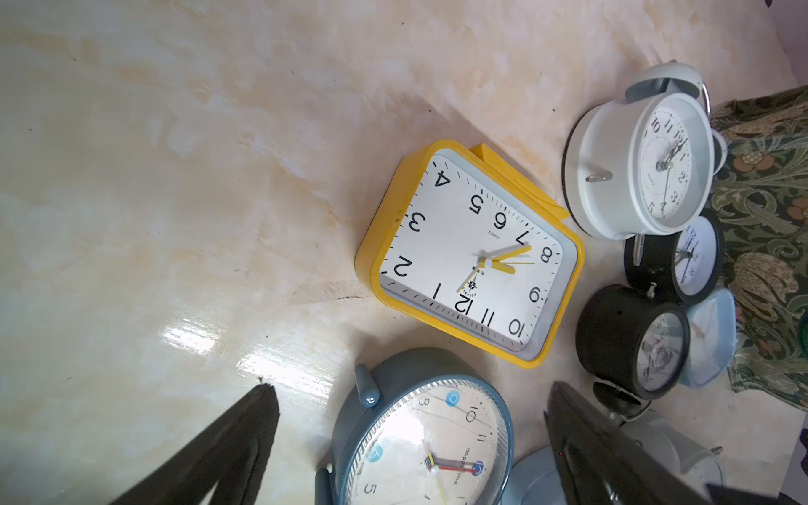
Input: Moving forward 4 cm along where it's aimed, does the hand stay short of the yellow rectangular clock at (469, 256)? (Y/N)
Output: Y
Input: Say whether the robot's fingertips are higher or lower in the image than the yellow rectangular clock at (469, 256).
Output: lower
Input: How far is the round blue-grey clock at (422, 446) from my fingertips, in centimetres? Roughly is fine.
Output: approx. 11 cm
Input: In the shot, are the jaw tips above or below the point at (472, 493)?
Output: above
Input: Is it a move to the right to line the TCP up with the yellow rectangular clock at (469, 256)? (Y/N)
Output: Y
